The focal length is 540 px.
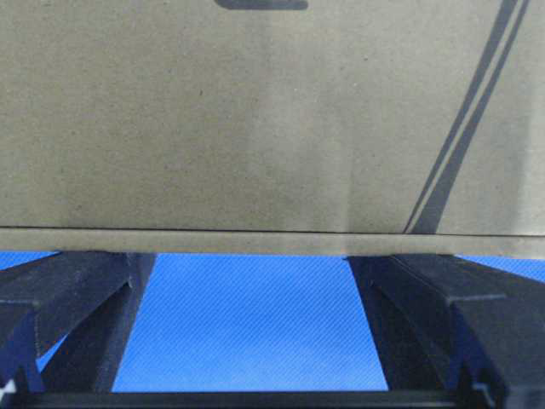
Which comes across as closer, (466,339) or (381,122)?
(466,339)

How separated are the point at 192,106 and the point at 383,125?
42 millimetres

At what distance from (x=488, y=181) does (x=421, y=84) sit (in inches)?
1.04

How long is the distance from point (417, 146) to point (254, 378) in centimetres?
12.7

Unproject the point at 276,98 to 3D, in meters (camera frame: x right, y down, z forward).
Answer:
(0.003, -0.022, 0.119)

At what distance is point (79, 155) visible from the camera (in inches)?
4.73

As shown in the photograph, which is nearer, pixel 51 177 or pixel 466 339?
pixel 466 339

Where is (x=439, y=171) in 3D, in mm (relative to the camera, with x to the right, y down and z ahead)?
(39, -7, 121)

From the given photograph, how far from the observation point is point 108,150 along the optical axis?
0.394 feet

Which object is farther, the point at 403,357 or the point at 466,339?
the point at 403,357

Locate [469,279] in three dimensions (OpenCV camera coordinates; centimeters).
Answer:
(3.7, 1.4, 9.7)

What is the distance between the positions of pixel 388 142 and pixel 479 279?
0.037m

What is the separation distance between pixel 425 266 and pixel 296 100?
0.044 metres

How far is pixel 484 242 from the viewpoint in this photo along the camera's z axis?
12.2cm

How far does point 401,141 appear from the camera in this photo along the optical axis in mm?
120

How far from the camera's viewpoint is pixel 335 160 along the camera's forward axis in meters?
0.120

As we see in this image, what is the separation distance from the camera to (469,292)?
91 millimetres

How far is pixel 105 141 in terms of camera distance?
0.393 feet

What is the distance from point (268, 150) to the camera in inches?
4.73

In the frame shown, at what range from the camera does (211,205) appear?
12.2 cm

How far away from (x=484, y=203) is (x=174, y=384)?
0.471 ft
